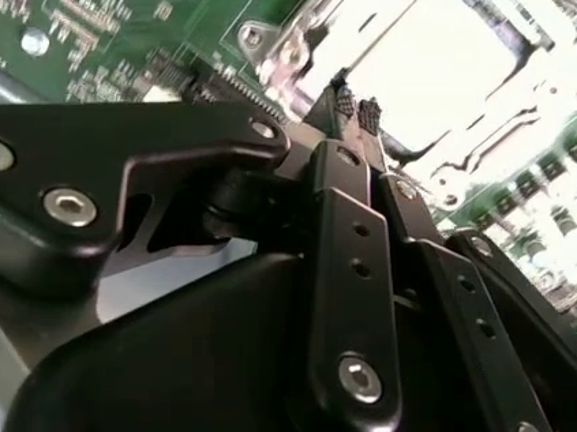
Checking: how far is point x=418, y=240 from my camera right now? That's 0.111m.
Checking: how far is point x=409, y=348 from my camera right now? That's 0.091m.
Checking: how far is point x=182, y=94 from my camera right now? That's 0.172m.
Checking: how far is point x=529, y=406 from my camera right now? That's 0.080m.
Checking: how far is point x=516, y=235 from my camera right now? That's 0.213m.
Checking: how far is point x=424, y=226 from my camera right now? That's 0.124m.
